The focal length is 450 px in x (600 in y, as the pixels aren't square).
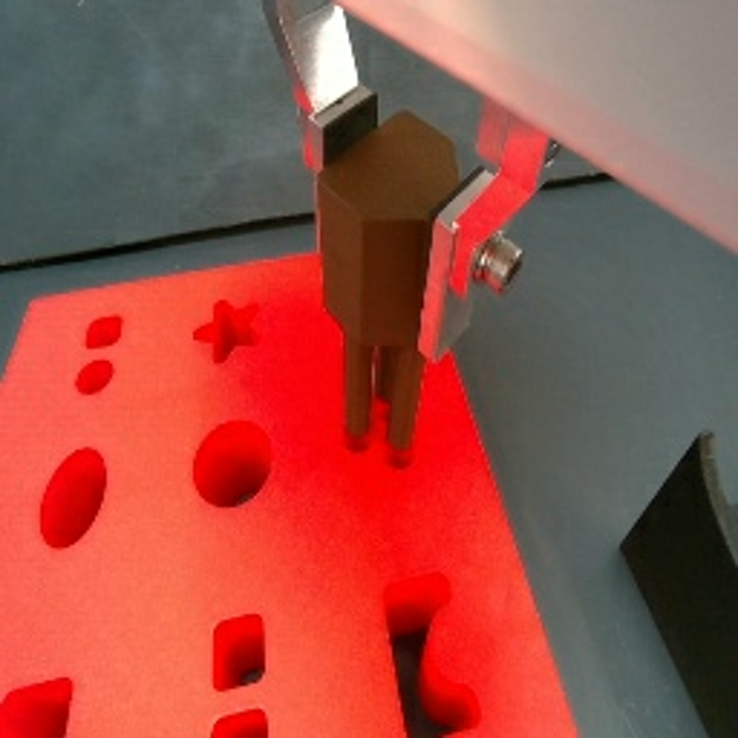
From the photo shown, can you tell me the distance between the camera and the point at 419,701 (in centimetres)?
19.3

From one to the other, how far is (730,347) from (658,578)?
17.2cm

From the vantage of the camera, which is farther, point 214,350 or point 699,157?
point 214,350

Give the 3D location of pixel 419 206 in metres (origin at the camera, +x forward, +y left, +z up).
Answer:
(0.122, -0.016, 0.034)

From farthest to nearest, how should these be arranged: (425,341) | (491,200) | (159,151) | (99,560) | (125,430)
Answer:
(159,151) → (125,430) → (99,560) → (425,341) → (491,200)

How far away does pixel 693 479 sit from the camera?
0.183m

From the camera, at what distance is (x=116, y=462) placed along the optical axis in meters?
0.202

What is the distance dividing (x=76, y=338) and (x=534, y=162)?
24.1cm

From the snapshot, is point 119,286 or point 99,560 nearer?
point 99,560

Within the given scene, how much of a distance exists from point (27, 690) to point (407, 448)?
0.153m

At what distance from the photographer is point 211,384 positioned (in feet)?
0.737

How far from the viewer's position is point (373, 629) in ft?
0.542

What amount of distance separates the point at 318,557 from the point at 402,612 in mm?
39

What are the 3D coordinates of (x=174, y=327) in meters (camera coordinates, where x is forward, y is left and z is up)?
(0.245, 0.101, 0.018)

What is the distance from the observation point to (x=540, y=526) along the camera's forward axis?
0.789ft

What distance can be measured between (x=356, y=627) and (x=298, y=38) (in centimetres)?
14.5

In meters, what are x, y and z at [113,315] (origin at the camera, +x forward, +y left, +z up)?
(0.251, 0.138, 0.024)

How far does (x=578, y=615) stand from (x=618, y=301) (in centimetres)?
19.0

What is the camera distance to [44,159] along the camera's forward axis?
341 mm

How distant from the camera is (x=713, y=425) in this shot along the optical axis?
272 mm

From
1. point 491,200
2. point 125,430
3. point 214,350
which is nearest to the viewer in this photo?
point 491,200

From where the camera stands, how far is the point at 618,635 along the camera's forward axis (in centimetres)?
21.1

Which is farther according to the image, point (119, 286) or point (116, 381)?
point (119, 286)
